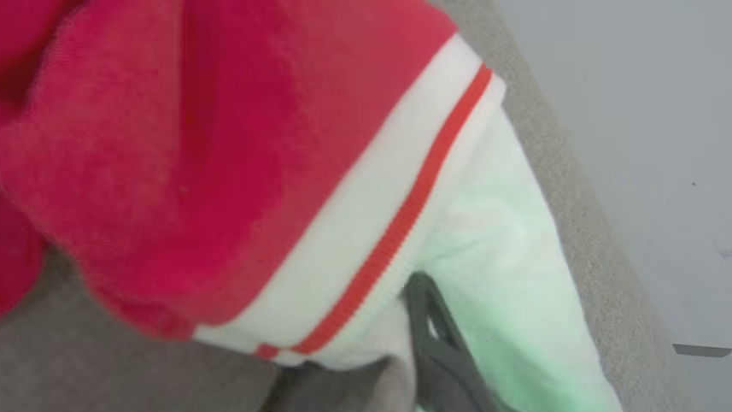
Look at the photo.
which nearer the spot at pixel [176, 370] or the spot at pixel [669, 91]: The spot at pixel [176, 370].
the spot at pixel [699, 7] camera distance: 243 millimeters.
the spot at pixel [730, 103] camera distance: 259 millimeters.
